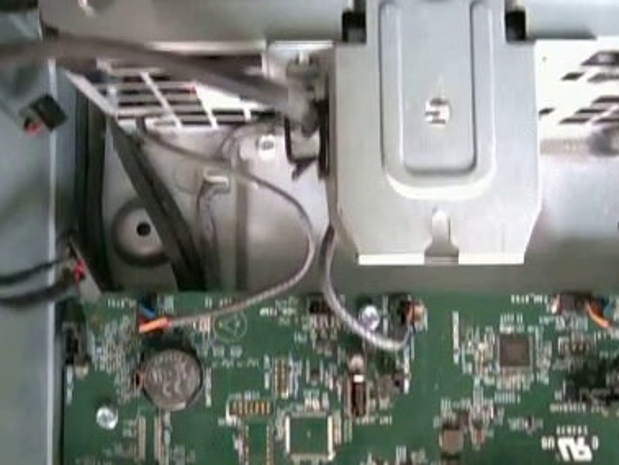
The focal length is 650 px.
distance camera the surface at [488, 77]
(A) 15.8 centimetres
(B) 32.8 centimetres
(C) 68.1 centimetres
A
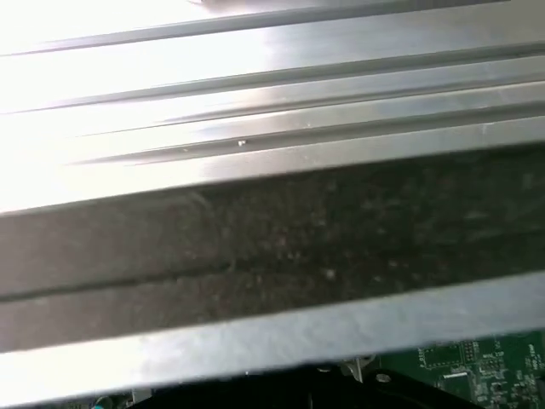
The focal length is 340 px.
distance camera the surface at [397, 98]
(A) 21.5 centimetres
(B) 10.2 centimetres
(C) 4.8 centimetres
A
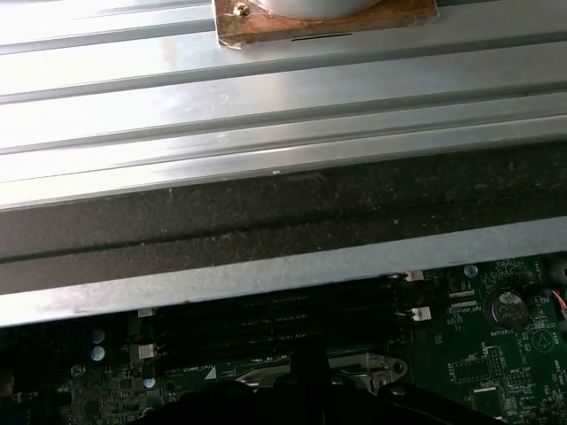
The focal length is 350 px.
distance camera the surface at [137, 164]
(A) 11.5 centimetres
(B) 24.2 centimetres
B
